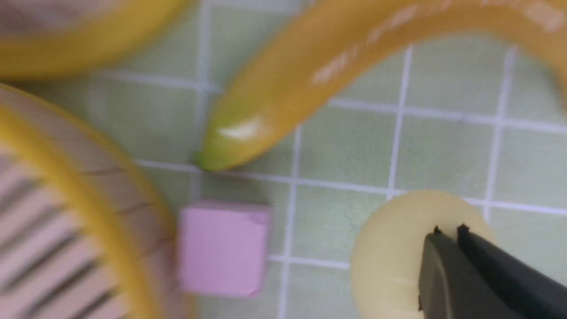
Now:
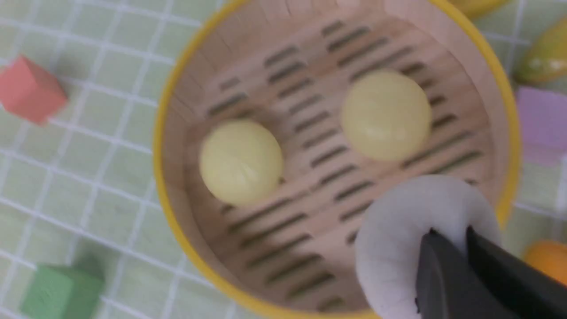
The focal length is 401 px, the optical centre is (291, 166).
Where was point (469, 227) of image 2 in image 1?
on the gripper
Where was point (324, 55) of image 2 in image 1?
out of view
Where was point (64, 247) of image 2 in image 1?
out of view
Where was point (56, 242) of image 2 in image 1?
out of view
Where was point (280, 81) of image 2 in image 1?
out of view
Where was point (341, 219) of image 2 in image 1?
out of view
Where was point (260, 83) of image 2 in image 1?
out of view
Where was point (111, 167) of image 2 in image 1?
out of view
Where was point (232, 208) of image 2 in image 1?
out of view
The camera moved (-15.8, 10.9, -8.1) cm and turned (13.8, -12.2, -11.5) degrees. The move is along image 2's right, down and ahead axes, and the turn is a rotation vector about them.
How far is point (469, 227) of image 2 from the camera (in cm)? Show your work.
Match in image 1: it moves with the camera, so can't triangulate
Depth ≈ 10.7 cm
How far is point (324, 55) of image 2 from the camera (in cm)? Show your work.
Match in image 1: out of view, so can't triangulate
Depth ≈ 31.5 cm
